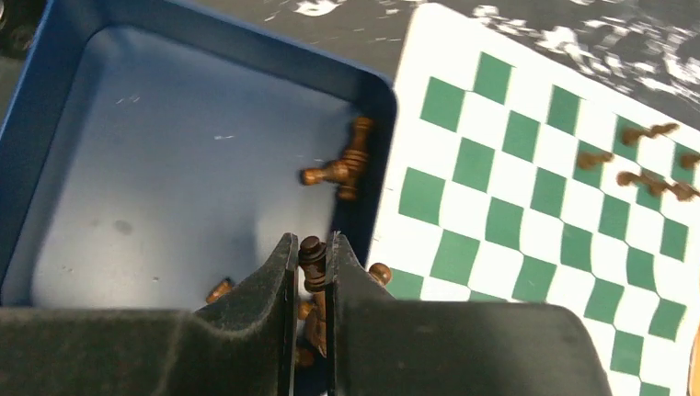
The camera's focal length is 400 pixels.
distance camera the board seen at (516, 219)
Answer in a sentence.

The picture puts the board seen at (516, 219) at a depth of 0.318 m.

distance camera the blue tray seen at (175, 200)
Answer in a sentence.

The picture puts the blue tray seen at (175, 200) at a depth of 0.238 m.

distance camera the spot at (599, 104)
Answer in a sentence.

The picture puts the spot at (599, 104) at a depth of 0.357 m.

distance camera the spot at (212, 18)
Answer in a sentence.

The picture puts the spot at (212, 18) at a depth of 0.200 m.

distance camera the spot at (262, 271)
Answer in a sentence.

The picture puts the spot at (262, 271) at a depth of 0.101 m.

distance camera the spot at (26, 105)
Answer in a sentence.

The picture puts the spot at (26, 105) at a depth of 0.178 m.

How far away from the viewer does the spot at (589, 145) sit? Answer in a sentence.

Measured from the camera, the spot at (589, 145) is 0.349 m away.

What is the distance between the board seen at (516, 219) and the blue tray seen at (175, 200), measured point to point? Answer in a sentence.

The actual distance between the board seen at (516, 219) and the blue tray seen at (175, 200) is close to 0.251 m.

